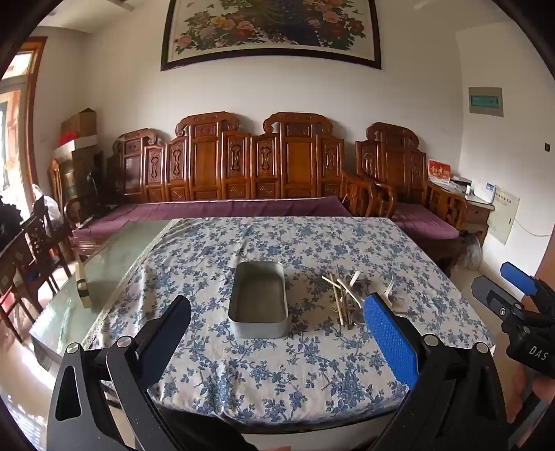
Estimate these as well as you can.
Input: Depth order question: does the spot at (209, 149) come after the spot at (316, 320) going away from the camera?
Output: Yes.
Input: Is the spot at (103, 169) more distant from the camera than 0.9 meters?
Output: Yes.
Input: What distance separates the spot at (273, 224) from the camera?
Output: 0.90 meters.
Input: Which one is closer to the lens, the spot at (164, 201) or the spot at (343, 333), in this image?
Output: The spot at (343, 333).
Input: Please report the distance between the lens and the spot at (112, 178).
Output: 1.49 meters.
